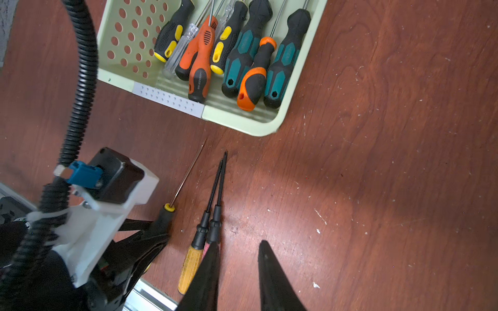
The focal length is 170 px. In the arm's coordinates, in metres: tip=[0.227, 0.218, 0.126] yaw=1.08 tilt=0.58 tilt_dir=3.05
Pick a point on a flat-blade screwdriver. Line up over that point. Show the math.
Flat-blade screwdriver: pixel (281, 69)
Going straight down, the gripper lands at: (268, 205)
Gap right in the picture ≈ 0.017 m
Gap up in the picture ≈ 0.140 m
Picture right, in the arm's axes = (cos(yaw), sin(yaw)) = (cos(1.08), sin(1.08)) = (0.471, 0.882)
Picture up, in the arm's axes = (-sin(yaw), cos(yaw)) = (-0.882, 0.471)
Move = gap right × picture right + gap up × picture up = 0.017 × (0.471, 0.882) + 0.140 × (-0.882, 0.471) = (-0.115, 0.081) m
Goal = tip + move = (0.227, 0.218) + (-0.115, 0.081) = (0.112, 0.299) m
Distance to move = √((-0.115)² + 0.081²) = 0.141 m
Lined up before moving (within 0.02 m)? 0.141 ≥ 0.02, so no
